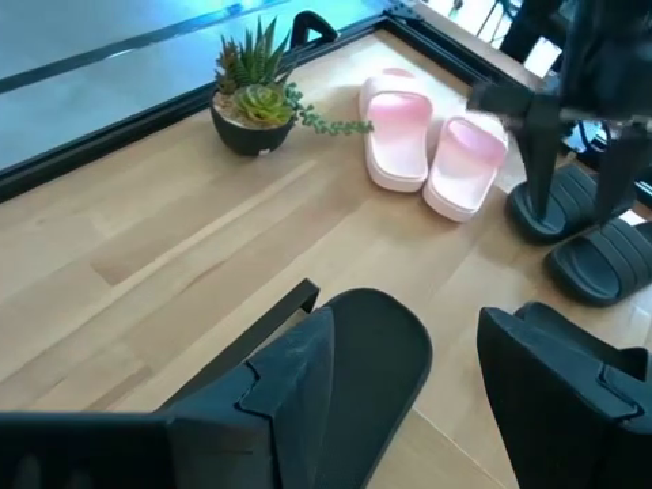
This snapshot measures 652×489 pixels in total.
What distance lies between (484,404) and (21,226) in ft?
1.626

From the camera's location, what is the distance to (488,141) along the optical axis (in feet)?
2.038

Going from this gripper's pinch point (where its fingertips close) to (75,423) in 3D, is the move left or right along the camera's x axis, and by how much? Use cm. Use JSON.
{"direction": "left", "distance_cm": 3.7}

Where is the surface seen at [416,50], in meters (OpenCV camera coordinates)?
(0.170, -0.364, 0.817)

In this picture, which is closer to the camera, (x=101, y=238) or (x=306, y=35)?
(x=101, y=238)

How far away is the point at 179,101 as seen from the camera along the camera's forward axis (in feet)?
1.897

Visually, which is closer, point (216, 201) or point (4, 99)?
point (216, 201)

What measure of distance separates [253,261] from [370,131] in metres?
0.254

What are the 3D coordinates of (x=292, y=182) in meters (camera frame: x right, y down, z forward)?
(-0.041, -0.077, 0.556)

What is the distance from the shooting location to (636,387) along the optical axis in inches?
2.45

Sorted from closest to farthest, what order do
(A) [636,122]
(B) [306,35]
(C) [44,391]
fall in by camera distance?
(A) [636,122] < (C) [44,391] < (B) [306,35]

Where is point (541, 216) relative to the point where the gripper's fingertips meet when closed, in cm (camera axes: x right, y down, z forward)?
(15.8, -4.3, 23.9)

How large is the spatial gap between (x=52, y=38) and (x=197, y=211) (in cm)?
200.0

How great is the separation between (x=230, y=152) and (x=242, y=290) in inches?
7.78

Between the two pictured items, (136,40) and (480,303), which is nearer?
(480,303)

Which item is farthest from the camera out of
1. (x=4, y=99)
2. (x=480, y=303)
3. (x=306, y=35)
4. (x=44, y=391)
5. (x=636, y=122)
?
(x=4, y=99)

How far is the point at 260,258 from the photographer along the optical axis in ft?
1.585

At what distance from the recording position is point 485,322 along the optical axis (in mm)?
100

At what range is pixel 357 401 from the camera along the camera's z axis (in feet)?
0.803

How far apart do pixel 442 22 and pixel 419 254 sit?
59.1 cm

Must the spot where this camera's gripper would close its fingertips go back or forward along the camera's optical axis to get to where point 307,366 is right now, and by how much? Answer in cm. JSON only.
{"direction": "back", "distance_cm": 2.8}

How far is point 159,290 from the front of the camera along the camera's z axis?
43.9 centimetres

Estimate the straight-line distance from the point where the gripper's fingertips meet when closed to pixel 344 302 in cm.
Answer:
16.7

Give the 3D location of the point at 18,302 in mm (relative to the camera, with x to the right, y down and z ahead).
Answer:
(-273, 51, 405)

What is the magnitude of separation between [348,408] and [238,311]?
225mm

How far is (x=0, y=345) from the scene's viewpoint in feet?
1.253

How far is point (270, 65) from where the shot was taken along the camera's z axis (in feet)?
1.727
